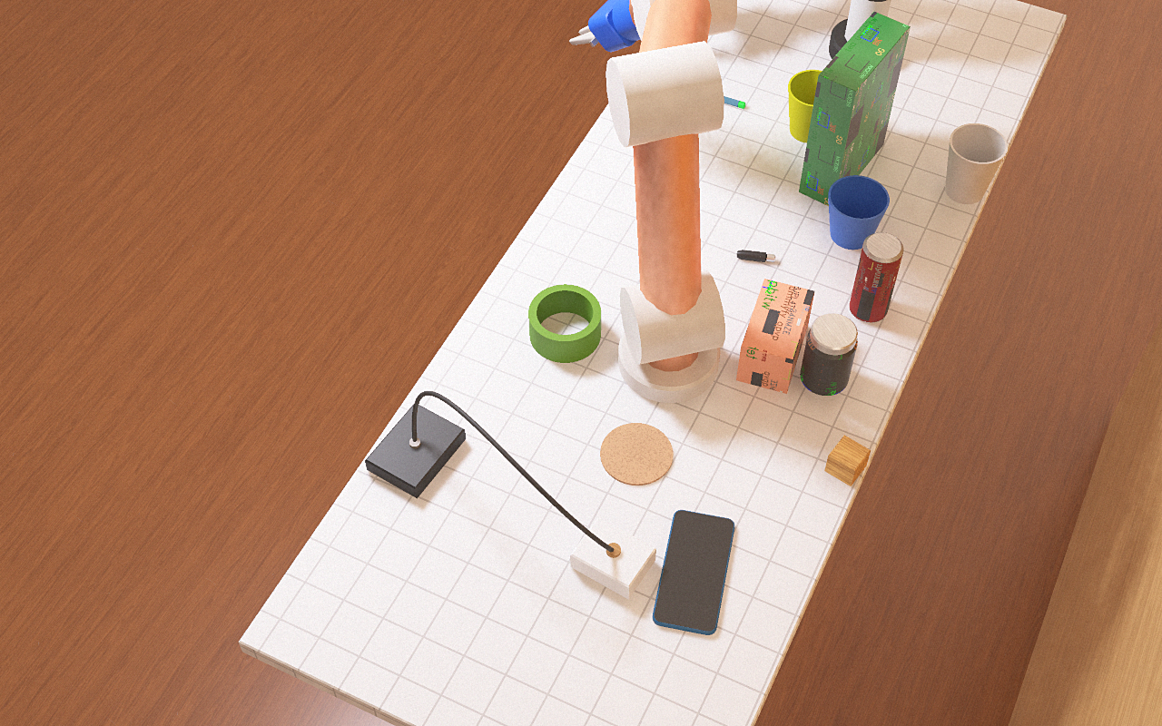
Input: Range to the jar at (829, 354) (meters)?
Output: about 1.87 m
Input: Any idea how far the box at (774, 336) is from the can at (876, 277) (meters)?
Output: about 0.16 m
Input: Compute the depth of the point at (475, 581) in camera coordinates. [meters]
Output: about 1.78 m
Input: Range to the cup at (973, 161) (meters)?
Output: about 2.06 m
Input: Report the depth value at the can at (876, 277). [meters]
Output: about 1.93 m
